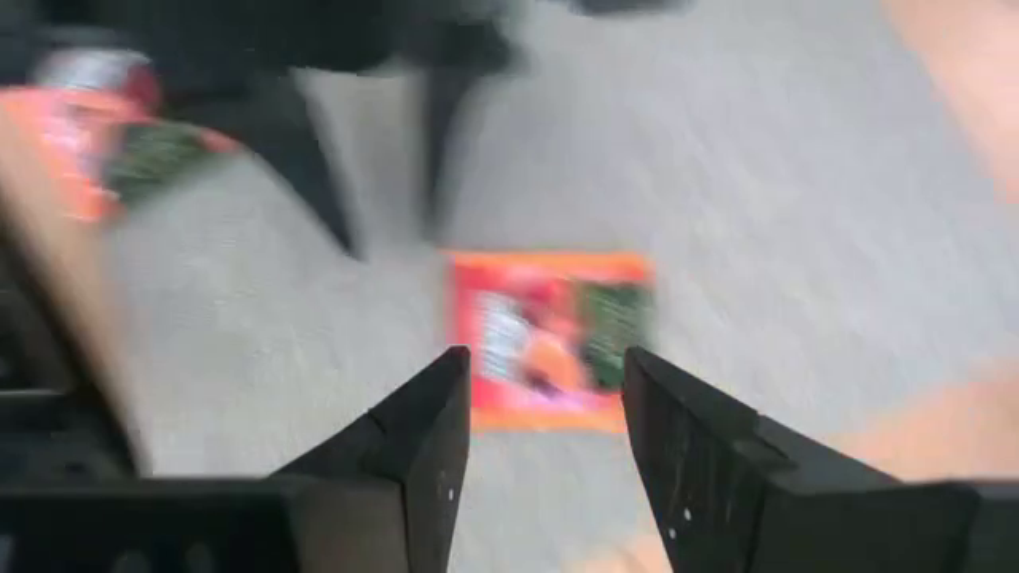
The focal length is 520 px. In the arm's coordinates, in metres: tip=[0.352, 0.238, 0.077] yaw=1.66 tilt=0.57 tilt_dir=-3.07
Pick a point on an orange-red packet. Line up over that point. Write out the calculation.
Orange-red packet: at (551, 338)
Spot straight below the gripper: (533, 386)
Offset right in the image ~ 0.007 m
Offset up in the image ~ 0.017 m
Image right, in the arm's axes = (cos(yaw), sin(yaw)) = (cos(1.66), sin(1.66)) = (-0.089, 0.996)
Image up, in the arm's axes = (-sin(yaw), cos(yaw)) = (-0.996, -0.089)
Move = offset right * image right + offset up * image up = 0.007 * (-0.089, 0.996) + 0.017 * (-0.996, -0.089) = (-0.018, 0.005) m
New position = tip + move = (0.352, 0.238) + (-0.018, 0.005) = (0.334, 0.243) m
Distance to move = sqrt((-0.018)**2 + 0.005**2) = 0.019 m
Already lined up (within 0.02 m)? 0.019 < 0.02, so yes
